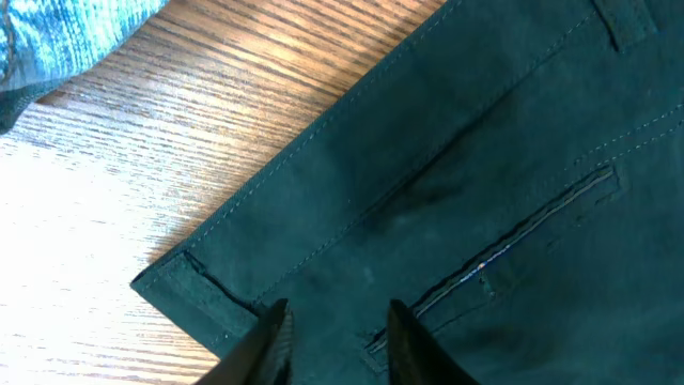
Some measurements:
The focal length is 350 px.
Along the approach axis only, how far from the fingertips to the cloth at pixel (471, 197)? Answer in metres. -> Along where the gripper points, the separation between its tips and the cloth at pixel (471, 197) is 0.056 metres.
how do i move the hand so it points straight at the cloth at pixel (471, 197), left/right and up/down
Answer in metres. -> The gripper is lined up with the cloth at pixel (471, 197) once it moves 0.054 metres to the right and 0.008 metres up.
